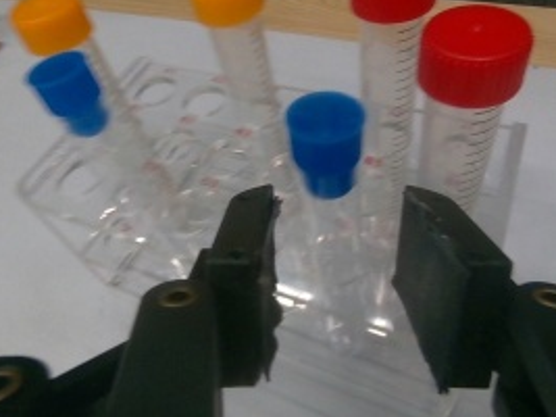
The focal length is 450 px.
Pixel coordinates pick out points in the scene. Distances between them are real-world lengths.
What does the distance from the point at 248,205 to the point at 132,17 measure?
0.332 m

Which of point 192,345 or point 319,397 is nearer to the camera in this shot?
point 192,345

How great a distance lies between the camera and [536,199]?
206 mm

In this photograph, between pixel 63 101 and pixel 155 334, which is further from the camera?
pixel 63 101

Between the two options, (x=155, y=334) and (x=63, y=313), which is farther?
(x=63, y=313)

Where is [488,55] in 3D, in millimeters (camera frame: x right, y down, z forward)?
(37, -27, 78)

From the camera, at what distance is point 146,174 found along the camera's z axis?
0.516 ft

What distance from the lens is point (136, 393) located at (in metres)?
0.054

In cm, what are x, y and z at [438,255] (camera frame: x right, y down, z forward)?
(2.8, 0.8, 7.8)

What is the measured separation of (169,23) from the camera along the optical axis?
35.0cm

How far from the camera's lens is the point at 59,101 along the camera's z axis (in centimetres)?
11.8

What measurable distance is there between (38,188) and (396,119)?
0.403ft

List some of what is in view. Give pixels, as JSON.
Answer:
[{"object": "clear plastic rack", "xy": [92, 232]}]

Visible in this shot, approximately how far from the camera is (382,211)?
0.414 ft

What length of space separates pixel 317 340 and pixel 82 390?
128 millimetres

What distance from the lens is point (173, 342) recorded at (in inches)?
2.44

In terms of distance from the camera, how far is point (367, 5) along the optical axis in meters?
0.105

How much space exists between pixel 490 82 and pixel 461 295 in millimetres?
39
